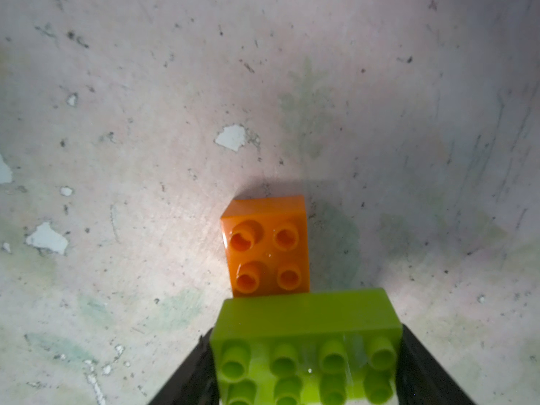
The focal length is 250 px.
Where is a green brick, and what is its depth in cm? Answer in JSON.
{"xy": [309, 347], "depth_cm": 7.3}
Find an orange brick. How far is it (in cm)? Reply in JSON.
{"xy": [265, 225], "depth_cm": 8.1}
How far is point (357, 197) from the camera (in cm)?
10.0
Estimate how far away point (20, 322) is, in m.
0.111
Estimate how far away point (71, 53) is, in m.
0.080
